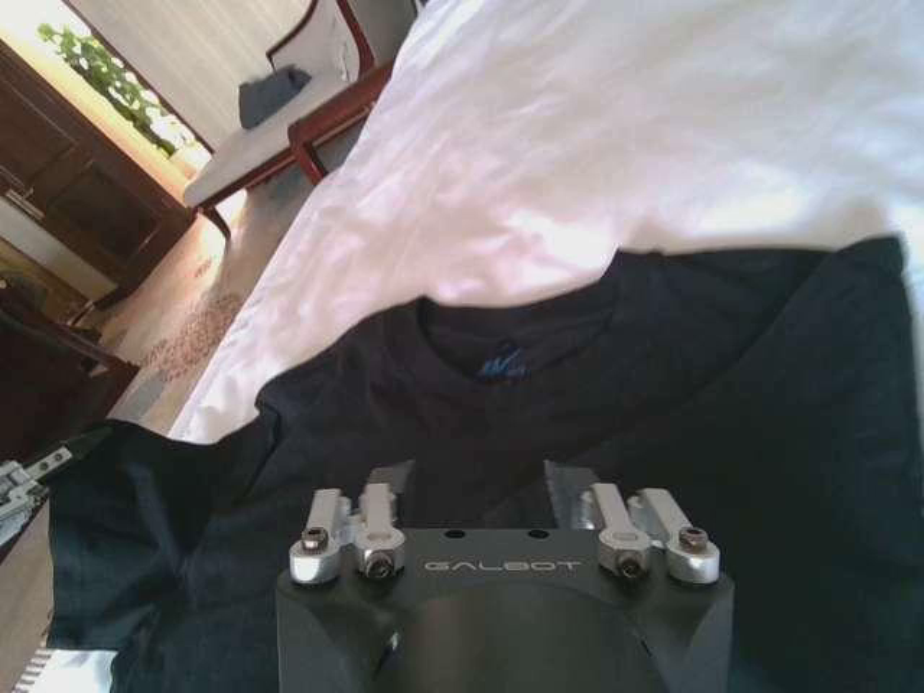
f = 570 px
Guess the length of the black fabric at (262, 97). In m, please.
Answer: 0.44m
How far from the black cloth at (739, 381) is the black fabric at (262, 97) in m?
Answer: 3.60m
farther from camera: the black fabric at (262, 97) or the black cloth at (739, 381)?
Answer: the black fabric
